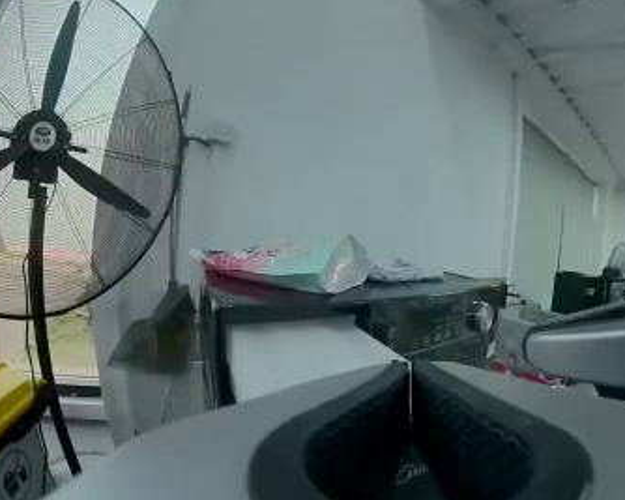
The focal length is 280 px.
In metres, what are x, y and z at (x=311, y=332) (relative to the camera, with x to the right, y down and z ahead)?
(-0.004, 0.103, 0.357)

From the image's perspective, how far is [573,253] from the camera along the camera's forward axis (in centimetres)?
272.3

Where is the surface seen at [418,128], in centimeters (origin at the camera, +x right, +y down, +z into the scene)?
(50.5, -61.9, 126.8)

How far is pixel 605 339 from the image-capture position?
8.6 cm

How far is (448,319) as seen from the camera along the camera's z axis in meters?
0.450

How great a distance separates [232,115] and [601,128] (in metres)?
3.855

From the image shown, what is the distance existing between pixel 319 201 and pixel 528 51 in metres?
2.139

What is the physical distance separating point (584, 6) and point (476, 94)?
99.2cm

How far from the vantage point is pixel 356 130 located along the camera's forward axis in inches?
45.01

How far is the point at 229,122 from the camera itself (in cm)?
95.4

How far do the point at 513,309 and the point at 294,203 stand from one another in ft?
5.264

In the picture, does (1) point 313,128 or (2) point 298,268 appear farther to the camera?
(1) point 313,128

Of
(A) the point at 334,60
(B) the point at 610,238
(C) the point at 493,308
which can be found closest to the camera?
(C) the point at 493,308

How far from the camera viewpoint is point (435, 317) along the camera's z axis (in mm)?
435

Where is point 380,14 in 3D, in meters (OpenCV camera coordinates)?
(0.256, -1.149, 1.092)

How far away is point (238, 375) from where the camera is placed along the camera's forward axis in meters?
0.291

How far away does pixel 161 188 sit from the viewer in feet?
2.593

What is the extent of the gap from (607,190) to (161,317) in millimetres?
5964

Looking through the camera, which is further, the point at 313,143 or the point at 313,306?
the point at 313,143

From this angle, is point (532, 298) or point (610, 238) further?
point (610, 238)

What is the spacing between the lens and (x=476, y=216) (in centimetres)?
153.1

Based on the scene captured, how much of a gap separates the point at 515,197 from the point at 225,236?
1898 millimetres

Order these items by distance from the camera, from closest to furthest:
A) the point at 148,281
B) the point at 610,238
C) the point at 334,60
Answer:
the point at 148,281 < the point at 334,60 < the point at 610,238
